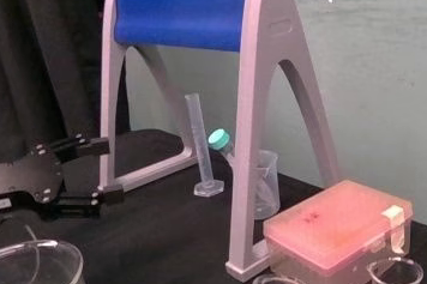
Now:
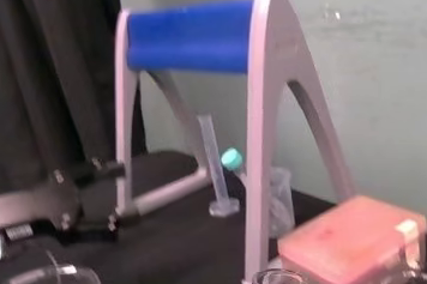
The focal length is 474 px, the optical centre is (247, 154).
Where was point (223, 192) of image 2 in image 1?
[208, 172]
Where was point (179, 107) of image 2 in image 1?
[166, 85]
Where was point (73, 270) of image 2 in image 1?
[54, 245]
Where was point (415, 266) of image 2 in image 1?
[400, 252]
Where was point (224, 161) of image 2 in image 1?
[211, 141]
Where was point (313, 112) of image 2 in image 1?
[304, 93]
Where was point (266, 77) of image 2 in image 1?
[259, 55]
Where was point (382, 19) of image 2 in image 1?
[374, 5]
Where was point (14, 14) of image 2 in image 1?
out of view
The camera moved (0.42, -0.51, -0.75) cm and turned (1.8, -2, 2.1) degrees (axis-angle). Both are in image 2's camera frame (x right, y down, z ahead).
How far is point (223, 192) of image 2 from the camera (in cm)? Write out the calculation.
Same point in image 1: (208, 172)
Lens distortion: small
With the camera's turn undone = (208, 172) rotated by (-1.8, 2, -2.1) degrees = (226, 188)
Shift in y = 188 - 192 = -4 px, too small to triangulate
Estimated depth ≈ 63.9 cm
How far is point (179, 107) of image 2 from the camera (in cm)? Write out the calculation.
Same point in image 1: (166, 85)
Lens distortion: small
With the camera's turn undone = (166, 85) rotated by (-1.8, 2, -2.1) degrees = (181, 103)
Shift in y = 103 - 107 = -4 px, too small to triangulate
Estimated depth ≈ 67.9 cm
